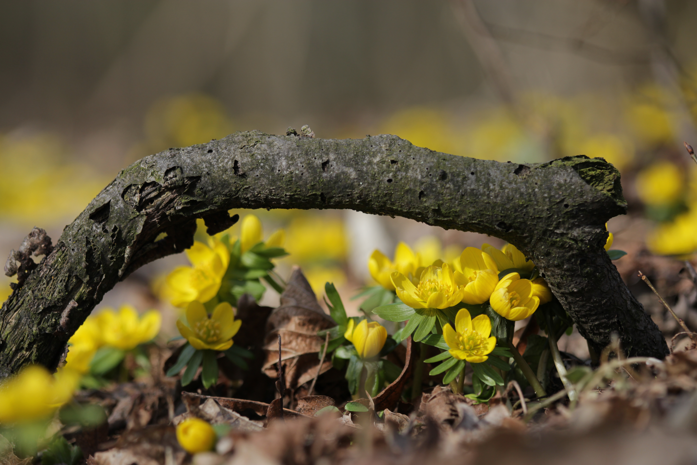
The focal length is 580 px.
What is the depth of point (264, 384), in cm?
34.1
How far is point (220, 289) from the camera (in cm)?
34.5
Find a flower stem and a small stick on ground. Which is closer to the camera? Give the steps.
Flower stem: at (560, 361), depth ≈ 27.1 cm
Small stick on ground: at (320, 365), depth ≈ 31.2 cm
Comparison: 27.1 < 31.2
Closer to the camera: flower stem
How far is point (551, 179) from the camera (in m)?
0.251
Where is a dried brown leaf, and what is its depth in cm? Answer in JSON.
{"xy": [297, 333], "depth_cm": 33.3}
